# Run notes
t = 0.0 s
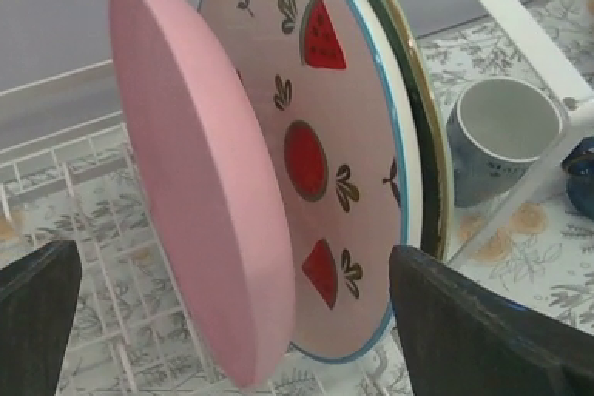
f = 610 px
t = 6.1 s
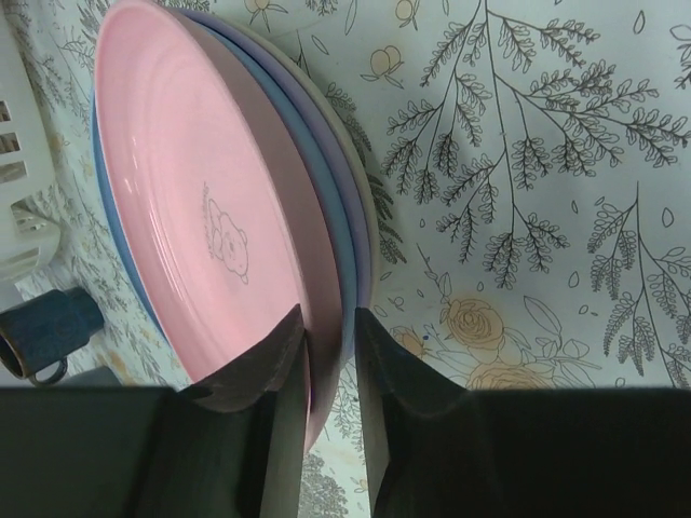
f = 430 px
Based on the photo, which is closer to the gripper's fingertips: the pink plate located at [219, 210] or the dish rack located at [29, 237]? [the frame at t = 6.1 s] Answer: pink plate
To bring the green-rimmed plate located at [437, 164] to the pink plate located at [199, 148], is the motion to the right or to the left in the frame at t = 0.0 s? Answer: left
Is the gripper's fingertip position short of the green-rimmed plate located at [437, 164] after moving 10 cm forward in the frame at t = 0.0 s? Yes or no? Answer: No
